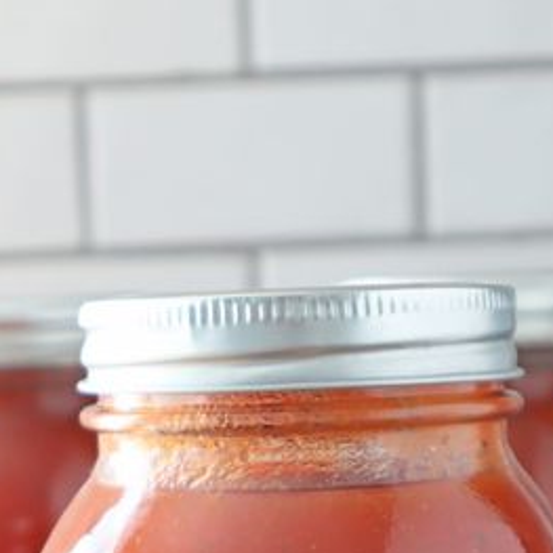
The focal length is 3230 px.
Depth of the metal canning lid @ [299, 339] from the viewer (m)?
0.625 metres, roughly.
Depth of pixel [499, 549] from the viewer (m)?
0.640 metres, roughly.
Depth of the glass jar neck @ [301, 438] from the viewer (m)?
0.639 metres, roughly.
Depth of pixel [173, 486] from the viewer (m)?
0.648 metres, roughly.
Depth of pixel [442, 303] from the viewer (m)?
0.632 metres, roughly.
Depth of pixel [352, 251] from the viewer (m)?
1.002 metres, roughly.
